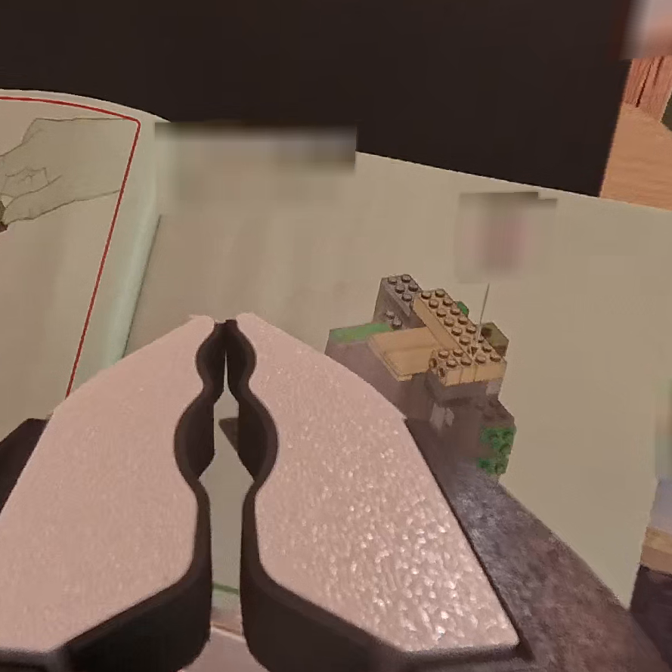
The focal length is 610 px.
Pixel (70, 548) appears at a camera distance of 69 mm.
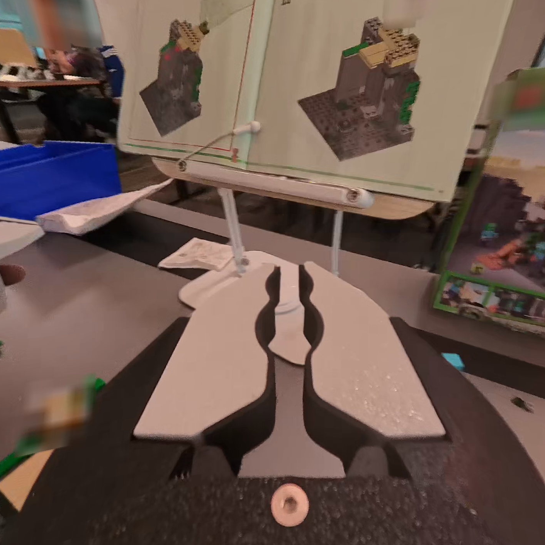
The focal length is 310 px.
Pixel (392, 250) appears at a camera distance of 1931 mm.
